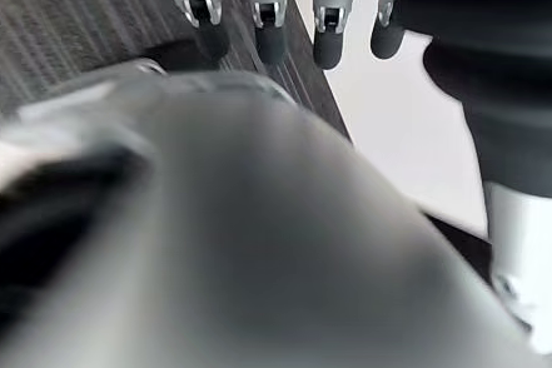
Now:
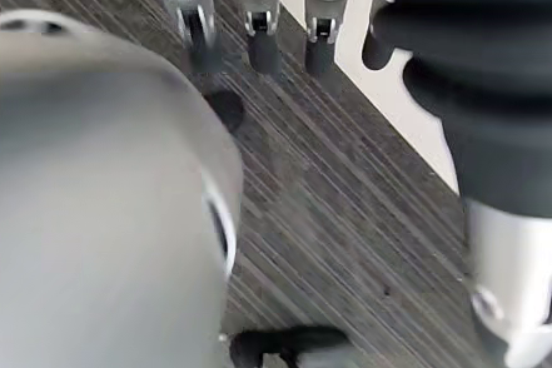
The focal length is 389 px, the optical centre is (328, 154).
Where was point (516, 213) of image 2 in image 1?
on the gripper
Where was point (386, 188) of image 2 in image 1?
hidden
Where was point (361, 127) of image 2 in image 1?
[318, 105]
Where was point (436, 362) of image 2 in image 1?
hidden
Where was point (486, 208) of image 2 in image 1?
on the gripper
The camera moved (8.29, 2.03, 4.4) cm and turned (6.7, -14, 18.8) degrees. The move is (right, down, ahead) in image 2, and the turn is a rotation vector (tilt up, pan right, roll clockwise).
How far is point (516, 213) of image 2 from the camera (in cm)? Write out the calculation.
Same point in image 1: it moves with the camera, so can't triangulate
Depth ≈ 6.3 cm
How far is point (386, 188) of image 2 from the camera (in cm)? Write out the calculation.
Same point in image 1: hidden, so can't triangulate
Depth ≈ 66.0 cm
